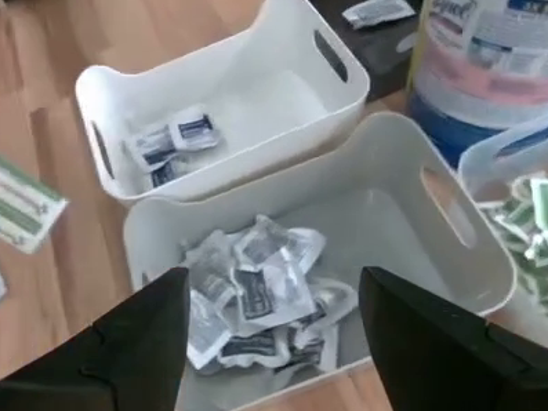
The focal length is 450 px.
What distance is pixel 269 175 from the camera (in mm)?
305

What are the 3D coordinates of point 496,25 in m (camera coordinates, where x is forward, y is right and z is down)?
(0.233, 0.111, -0.091)

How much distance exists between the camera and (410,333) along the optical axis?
8.2 centimetres

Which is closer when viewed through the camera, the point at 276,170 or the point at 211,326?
the point at 211,326

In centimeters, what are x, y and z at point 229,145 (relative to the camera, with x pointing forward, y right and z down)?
(38.5, -3.9, -5.2)

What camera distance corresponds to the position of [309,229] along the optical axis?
31.5 centimetres

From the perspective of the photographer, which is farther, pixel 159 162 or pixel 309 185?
pixel 159 162

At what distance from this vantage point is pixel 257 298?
0.967 feet

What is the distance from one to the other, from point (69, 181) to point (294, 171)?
0.698 feet

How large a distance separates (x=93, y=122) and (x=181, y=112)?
0.309ft

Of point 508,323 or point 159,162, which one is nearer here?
point 508,323

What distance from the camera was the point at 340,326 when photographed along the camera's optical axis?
30.1cm

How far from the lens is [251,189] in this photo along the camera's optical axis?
0.31m

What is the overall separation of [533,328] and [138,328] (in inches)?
11.01

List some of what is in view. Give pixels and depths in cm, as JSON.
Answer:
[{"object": "white bin", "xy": [218, 97], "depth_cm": 41.0}, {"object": "white canister", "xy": [534, 28], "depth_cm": 22.7}, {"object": "grey bin", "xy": [314, 276], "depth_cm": 31.0}]

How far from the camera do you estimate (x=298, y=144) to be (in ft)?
0.99

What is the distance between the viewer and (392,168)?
32.2 cm

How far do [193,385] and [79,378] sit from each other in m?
0.23
